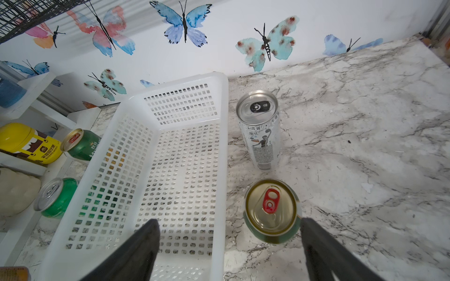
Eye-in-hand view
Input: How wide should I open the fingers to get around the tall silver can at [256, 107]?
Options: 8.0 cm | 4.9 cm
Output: 4.9 cm
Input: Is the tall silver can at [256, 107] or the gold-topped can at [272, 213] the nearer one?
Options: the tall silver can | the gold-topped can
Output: the gold-topped can
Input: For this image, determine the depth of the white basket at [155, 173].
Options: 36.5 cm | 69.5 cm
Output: 36.5 cm
